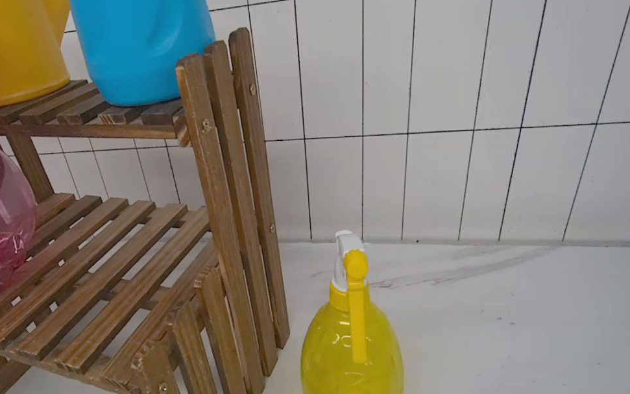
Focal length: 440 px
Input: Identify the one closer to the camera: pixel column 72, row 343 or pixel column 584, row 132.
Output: pixel column 72, row 343
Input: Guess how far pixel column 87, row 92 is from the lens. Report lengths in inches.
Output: 14.6 inches
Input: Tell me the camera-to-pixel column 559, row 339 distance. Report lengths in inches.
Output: 18.3 inches
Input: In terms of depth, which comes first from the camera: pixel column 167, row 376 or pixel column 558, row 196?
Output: pixel column 167, row 376
